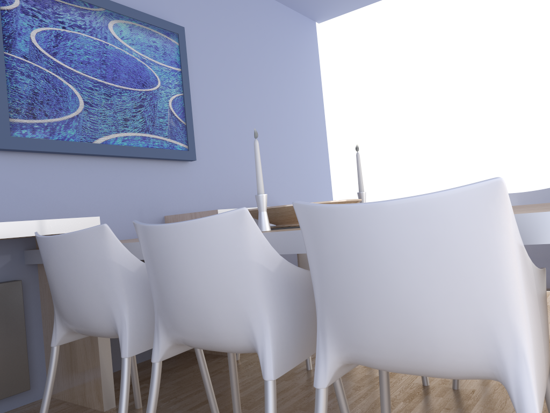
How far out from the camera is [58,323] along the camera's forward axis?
1747mm

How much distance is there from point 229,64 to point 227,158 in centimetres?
75

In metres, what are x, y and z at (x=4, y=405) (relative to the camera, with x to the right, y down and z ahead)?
(-1.23, 0.90, 2.16)

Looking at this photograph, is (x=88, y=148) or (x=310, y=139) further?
(x=310, y=139)

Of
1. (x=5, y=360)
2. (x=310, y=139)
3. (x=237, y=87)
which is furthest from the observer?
(x=310, y=139)

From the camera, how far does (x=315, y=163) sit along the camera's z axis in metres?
4.55

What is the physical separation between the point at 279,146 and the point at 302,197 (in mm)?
534

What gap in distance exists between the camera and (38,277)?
2334 millimetres

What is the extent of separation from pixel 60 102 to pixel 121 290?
1.36 m

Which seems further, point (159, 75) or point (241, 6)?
point (241, 6)

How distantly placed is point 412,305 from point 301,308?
44cm

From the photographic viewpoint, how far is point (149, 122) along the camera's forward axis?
289 cm

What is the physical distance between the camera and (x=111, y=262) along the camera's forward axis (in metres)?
1.51

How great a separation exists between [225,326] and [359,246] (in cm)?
47

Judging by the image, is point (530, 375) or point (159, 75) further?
point (159, 75)

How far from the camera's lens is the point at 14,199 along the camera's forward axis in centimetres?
228

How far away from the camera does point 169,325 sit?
1.36 m

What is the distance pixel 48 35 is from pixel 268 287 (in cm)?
198

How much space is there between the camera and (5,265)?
2215 millimetres

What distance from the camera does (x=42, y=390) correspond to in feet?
7.55

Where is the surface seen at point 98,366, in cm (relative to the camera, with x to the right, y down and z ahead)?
(-76, 69, 206)

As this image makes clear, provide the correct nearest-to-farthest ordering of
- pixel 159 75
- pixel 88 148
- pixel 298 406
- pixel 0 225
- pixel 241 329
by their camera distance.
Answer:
1. pixel 241 329
2. pixel 0 225
3. pixel 298 406
4. pixel 88 148
5. pixel 159 75

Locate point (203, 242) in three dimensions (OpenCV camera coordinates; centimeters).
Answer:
(-18, 9, 119)
